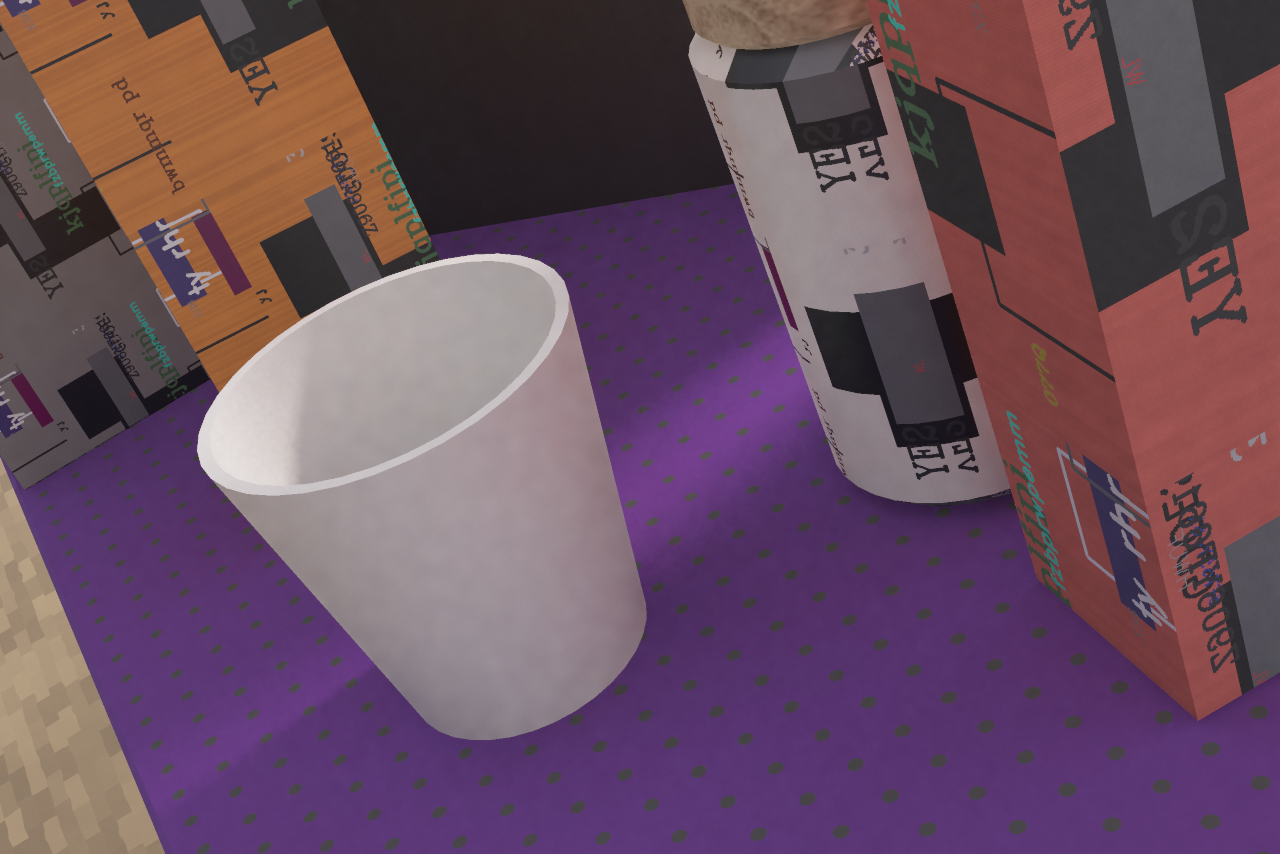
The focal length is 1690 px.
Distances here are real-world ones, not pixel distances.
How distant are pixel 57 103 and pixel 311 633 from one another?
0.148 m

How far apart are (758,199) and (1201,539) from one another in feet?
0.389

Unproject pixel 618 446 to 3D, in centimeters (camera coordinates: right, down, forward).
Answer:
(-0.6, 0.5, 46.6)

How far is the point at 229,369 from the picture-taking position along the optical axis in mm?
449

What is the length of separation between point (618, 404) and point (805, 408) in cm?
6.1

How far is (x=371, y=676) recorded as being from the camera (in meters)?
0.420

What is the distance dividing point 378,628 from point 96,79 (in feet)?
0.505

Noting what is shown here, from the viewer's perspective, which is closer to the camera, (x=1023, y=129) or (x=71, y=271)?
(x=1023, y=129)

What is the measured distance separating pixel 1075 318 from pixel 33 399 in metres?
0.398

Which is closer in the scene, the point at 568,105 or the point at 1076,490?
the point at 1076,490

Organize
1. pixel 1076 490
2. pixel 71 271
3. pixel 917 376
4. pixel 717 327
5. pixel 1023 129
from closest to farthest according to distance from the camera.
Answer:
pixel 1023 129 → pixel 1076 490 → pixel 917 376 → pixel 717 327 → pixel 71 271

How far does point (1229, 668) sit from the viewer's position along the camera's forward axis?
0.314m

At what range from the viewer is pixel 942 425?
0.374 metres

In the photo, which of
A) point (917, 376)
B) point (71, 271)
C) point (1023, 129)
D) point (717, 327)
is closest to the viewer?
point (1023, 129)

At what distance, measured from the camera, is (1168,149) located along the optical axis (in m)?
0.260

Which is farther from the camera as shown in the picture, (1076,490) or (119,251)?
(119,251)

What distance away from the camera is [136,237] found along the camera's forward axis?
42.5 centimetres

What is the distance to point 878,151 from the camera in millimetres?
337

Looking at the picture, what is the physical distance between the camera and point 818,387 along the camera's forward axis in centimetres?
39.1

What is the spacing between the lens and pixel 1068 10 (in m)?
0.244

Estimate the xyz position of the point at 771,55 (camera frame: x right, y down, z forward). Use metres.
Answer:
(0.026, -0.074, 0.335)

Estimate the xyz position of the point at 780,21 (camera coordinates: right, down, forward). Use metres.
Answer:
(0.027, -0.079, 0.328)

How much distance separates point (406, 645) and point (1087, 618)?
5.64 inches
